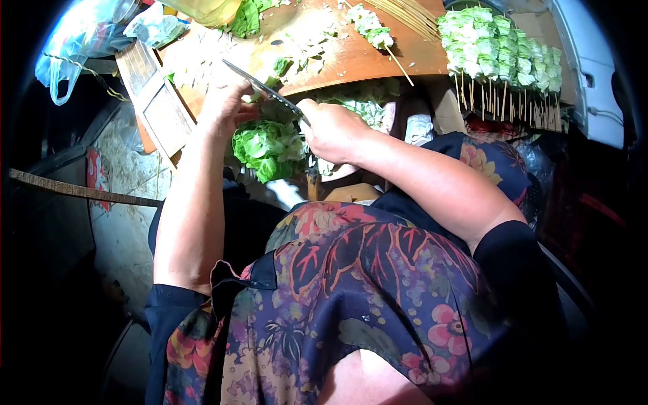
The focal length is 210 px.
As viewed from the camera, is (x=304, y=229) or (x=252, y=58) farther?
(x=252, y=58)

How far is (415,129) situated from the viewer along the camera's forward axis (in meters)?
0.555

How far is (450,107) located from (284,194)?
580 mm

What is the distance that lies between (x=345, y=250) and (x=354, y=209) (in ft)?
0.459

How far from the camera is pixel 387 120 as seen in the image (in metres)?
0.473

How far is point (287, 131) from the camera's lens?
0.449m

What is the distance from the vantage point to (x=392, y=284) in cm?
14.8

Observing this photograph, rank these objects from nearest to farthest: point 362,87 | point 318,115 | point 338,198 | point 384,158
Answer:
point 384,158 → point 318,115 → point 362,87 → point 338,198

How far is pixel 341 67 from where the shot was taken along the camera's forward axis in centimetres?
33.3

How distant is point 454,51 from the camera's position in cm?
26.3

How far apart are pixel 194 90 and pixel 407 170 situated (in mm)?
432

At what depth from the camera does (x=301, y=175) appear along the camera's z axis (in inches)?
20.25

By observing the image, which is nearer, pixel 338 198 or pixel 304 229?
pixel 304 229

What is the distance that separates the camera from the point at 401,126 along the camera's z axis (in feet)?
2.051

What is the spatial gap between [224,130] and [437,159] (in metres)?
0.281

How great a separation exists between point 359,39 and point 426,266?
0.387 m

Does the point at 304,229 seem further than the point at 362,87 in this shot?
No

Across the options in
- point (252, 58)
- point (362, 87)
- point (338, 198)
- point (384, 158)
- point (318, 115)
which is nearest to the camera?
point (384, 158)

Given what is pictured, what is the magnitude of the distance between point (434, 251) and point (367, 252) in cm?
6.1

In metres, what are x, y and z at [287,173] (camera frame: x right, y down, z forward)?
(-0.090, -0.049, 0.478)

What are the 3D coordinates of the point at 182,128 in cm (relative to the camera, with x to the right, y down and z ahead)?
(-29.6, -13.5, 33.8)

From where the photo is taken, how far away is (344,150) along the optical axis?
261 mm

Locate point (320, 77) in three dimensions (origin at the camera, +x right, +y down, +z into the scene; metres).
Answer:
(-0.012, -0.214, 0.339)
